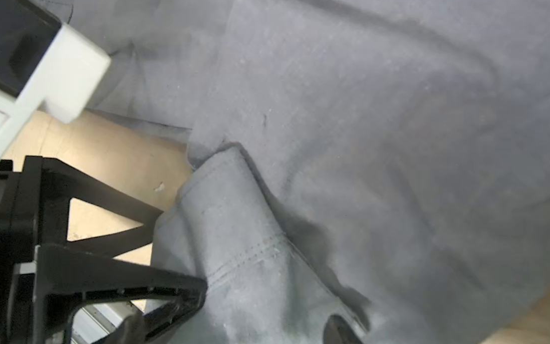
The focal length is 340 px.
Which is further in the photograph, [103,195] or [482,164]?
[103,195]

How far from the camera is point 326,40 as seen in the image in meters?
0.15

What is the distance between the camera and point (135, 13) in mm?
197

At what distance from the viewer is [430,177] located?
0.488 feet

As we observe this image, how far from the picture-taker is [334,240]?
162mm

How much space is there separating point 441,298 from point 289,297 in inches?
2.42

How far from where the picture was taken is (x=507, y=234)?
0.14 metres

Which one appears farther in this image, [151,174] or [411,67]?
[151,174]

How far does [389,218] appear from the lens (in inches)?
6.17

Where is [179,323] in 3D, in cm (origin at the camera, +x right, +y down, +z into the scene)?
(-4.6, 6.6, 15.9)

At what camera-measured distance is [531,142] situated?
134 millimetres

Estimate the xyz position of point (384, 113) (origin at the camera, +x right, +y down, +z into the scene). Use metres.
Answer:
(0.046, -0.024, 0.152)

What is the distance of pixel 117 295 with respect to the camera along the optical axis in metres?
0.13

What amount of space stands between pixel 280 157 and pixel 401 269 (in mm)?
70

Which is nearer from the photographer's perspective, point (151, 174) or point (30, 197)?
point (30, 197)

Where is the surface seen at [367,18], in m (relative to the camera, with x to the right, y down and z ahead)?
(0.039, -0.062, 0.148)

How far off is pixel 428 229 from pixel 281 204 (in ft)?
0.21

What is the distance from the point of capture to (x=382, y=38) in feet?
0.48

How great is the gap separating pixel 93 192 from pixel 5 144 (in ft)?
0.25

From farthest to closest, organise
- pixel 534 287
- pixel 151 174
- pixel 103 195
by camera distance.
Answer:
pixel 151 174, pixel 103 195, pixel 534 287

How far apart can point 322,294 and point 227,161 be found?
70 millimetres

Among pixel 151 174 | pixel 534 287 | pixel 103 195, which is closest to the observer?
pixel 534 287

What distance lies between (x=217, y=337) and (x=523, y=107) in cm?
14.8
